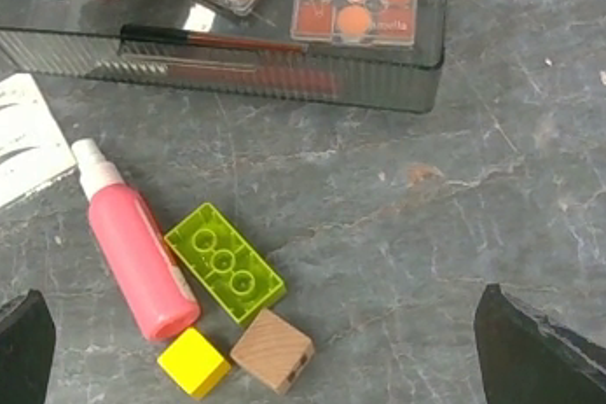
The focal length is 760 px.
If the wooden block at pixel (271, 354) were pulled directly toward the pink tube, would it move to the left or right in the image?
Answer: Left.
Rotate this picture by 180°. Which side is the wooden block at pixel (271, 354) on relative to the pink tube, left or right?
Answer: Left.
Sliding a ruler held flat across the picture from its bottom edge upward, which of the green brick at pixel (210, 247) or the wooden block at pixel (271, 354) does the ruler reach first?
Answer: The wooden block.
